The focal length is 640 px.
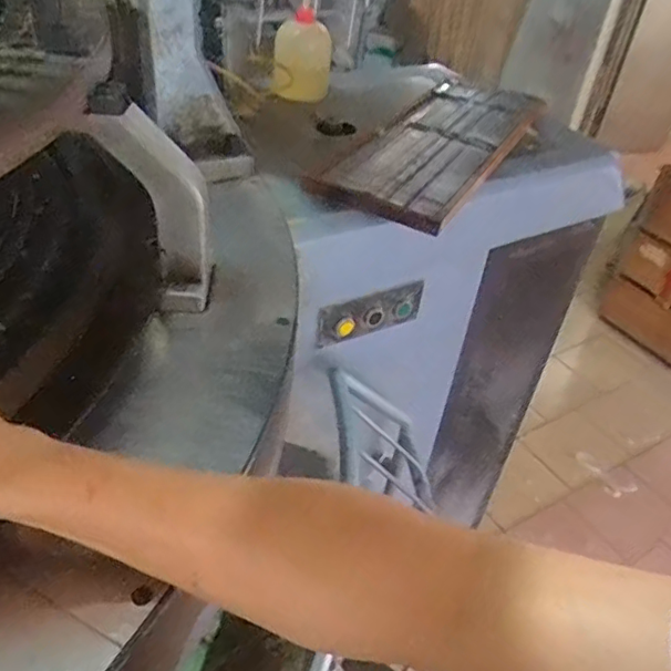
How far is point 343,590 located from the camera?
12.92 inches

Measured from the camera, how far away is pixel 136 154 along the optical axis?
48.0cm

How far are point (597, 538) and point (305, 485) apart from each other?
71.56 inches

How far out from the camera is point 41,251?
569mm

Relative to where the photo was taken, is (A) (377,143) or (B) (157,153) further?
(A) (377,143)

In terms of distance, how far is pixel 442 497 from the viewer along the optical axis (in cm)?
127.4

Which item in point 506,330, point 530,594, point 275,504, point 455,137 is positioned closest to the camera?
point 530,594

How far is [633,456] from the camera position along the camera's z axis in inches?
85.38

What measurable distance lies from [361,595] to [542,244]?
735mm

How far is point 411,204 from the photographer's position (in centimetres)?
71.1

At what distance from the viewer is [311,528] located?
0.333m

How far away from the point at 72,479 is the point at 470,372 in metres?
0.912

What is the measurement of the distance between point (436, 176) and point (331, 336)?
9.36 inches

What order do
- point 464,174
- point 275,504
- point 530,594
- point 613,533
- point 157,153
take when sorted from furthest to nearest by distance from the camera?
point 613,533
point 464,174
point 157,153
point 275,504
point 530,594

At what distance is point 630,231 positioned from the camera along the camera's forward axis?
2432 mm

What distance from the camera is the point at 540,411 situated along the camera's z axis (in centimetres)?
225.4

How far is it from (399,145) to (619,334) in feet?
7.063

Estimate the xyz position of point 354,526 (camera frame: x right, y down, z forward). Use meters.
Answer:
(0.010, 0.101, 0.338)

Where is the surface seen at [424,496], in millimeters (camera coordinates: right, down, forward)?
(126, 227, 898)

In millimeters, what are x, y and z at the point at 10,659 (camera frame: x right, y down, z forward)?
(-160, 160, 314)

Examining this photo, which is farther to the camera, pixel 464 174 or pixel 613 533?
pixel 613 533

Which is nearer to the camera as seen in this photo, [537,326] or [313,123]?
[313,123]

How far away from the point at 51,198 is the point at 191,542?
0.448 m
